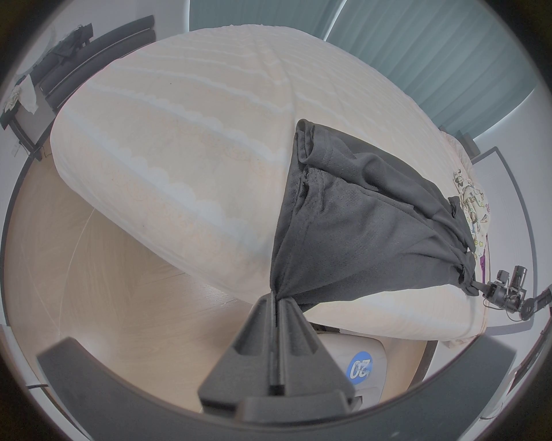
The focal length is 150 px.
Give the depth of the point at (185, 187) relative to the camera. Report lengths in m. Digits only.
0.110
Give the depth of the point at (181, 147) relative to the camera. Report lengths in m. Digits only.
0.116
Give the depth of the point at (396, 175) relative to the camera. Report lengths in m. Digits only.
0.157
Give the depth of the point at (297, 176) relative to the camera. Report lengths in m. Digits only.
0.126
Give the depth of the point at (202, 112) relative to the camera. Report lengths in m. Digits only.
0.134
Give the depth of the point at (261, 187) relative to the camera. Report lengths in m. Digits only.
0.125
